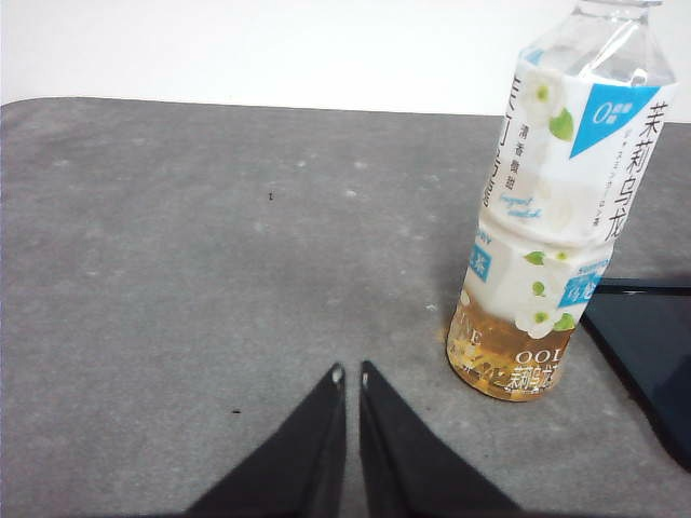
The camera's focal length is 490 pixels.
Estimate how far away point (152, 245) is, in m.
0.375
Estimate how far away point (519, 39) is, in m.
0.670
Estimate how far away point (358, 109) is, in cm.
70.5
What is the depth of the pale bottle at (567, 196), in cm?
19.7
